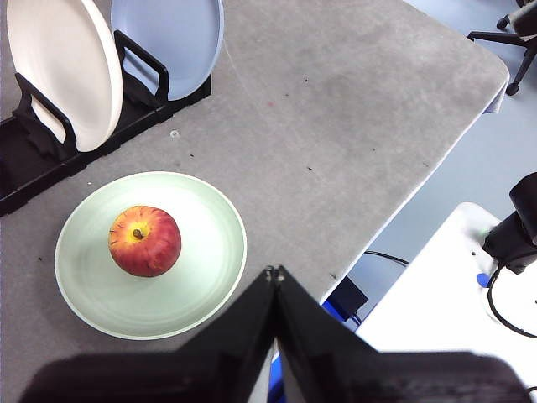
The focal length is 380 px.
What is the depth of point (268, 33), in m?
0.695
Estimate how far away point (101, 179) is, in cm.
47.9
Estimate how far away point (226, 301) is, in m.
0.422
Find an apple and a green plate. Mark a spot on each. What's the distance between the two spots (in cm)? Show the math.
Apple: at (144, 240), depth ≈ 37.5 cm
Green plate: at (202, 253), depth ≈ 44.1 cm
Difference in the image plane ≈ 4.9 cm
Depth difference = 44.1 - 37.5 = 6.6 cm
Straight-line distance = sqrt(difference in the image plane^2 + depth difference^2) = sqrt(4.9^2 + 6.6^2) = 8.2 cm
